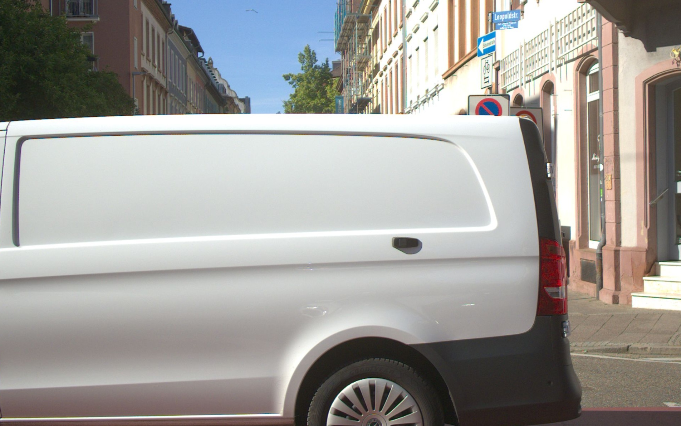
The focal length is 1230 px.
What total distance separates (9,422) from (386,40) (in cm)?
5688

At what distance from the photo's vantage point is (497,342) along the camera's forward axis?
5.83 m

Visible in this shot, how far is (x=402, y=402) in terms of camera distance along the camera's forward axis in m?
5.86

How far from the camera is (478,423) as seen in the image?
5.87m

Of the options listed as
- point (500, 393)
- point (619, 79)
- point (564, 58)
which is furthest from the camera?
point (564, 58)

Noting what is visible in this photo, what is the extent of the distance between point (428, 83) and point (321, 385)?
37.2 metres

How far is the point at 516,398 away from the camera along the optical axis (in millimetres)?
5951

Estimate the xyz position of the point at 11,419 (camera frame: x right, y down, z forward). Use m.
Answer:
(-1.66, 1.04, 6.18)

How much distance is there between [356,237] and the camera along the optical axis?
600 cm

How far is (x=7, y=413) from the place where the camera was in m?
6.15

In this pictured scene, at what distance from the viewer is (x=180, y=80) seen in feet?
235

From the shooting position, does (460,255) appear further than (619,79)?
No

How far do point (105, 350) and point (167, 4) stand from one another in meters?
59.3

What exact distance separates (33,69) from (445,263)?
2381 centimetres

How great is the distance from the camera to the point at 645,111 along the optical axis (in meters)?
16.3

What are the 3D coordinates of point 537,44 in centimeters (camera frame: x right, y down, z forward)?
(358, -304, 2224)

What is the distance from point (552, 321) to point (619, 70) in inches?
452

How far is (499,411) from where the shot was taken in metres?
5.89

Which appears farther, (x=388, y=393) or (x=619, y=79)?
(x=619, y=79)

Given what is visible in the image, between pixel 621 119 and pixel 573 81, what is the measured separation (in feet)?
11.0

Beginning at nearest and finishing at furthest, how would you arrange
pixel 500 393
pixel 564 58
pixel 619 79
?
pixel 500 393, pixel 619 79, pixel 564 58

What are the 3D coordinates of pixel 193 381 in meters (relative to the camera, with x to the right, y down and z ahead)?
(-0.72, 0.82, 6.04)
